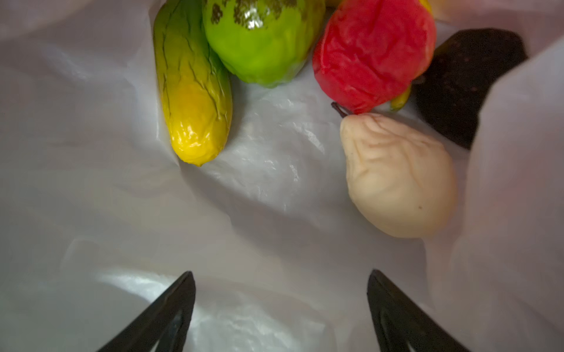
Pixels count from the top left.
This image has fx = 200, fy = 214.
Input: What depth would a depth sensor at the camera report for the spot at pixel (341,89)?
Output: 132 millimetres
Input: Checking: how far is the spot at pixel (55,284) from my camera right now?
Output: 176 millimetres
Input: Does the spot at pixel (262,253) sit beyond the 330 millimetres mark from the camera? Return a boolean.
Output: false
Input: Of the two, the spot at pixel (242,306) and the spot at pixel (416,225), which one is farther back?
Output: the spot at pixel (242,306)
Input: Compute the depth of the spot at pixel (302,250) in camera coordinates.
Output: 174 millimetres
